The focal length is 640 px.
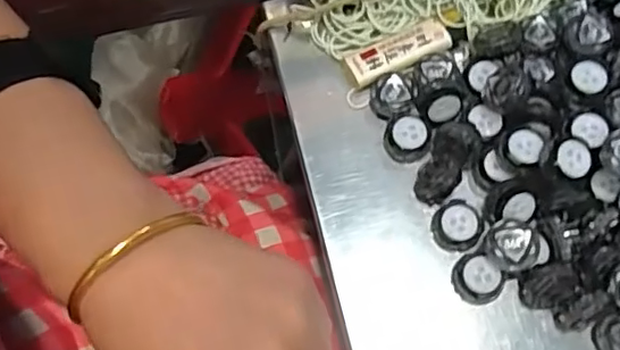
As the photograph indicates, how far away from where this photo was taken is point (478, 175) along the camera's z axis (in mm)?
374

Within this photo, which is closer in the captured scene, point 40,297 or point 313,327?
point 313,327

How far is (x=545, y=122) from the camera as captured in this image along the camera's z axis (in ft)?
1.20

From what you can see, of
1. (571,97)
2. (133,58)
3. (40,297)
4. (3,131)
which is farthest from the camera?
(133,58)

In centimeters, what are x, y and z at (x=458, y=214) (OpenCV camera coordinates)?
(8.4, 2.2, 36.1)

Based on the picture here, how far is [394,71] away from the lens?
1.282ft

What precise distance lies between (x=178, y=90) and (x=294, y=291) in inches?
34.48

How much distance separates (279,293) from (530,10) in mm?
278

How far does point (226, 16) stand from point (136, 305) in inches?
33.79

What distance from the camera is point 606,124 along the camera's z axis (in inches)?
14.17

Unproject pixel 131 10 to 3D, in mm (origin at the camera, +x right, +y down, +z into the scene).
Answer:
(-119, -109, 426)

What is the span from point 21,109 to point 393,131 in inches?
8.21

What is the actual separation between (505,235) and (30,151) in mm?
237

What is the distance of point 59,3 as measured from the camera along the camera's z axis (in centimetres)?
40.4

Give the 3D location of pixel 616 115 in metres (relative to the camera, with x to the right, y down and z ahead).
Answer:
(0.174, -0.034, 0.363)

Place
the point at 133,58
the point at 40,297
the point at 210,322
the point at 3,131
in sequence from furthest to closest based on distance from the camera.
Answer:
the point at 133,58
the point at 40,297
the point at 3,131
the point at 210,322

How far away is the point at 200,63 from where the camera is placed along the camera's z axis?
1.05 meters

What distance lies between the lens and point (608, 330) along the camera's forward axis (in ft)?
1.11

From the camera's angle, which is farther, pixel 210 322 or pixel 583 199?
pixel 583 199

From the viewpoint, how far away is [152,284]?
0.22 meters

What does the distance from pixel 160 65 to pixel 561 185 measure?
80.2 cm

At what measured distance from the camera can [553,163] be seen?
34.6cm

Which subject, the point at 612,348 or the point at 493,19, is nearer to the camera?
the point at 612,348
